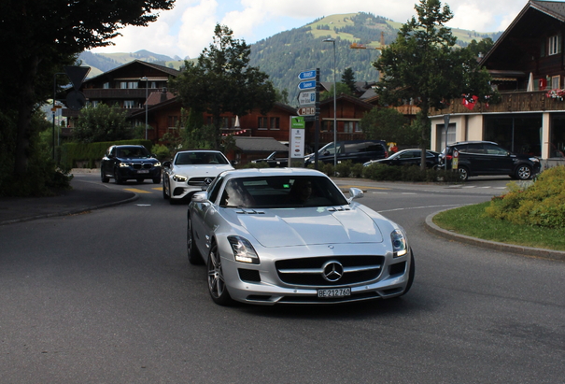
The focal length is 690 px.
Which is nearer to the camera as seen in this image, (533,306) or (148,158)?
(533,306)

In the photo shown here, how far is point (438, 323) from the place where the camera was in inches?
235

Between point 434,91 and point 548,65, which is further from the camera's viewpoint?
point 548,65

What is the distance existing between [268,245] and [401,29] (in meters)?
27.2

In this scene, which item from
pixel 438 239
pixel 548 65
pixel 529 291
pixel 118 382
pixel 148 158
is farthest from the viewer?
pixel 548 65

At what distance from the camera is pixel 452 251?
34.3 feet

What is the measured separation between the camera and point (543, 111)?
41.5 meters

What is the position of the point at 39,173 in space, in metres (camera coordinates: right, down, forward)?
(-7.40, -0.57, 21.15)

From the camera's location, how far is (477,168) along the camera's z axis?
32.1 meters

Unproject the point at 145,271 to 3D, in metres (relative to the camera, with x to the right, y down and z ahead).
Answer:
(-1.70, 0.98, 8.58)

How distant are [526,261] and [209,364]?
6108 millimetres

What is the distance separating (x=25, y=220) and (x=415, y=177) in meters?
20.8

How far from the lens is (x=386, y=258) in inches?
245

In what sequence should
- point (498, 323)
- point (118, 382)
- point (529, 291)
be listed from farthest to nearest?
point (529, 291) → point (498, 323) → point (118, 382)

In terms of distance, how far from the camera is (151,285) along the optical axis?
25.2 feet

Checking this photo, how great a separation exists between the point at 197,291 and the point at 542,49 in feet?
143

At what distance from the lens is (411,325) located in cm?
588

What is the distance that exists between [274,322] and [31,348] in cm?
198

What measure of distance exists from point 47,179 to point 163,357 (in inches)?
733

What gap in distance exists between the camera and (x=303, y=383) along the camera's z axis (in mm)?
4400

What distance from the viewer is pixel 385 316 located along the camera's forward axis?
244 inches

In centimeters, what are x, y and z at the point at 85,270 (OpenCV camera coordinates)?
(-245, 97, 861)

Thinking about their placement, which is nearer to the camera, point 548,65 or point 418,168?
point 418,168
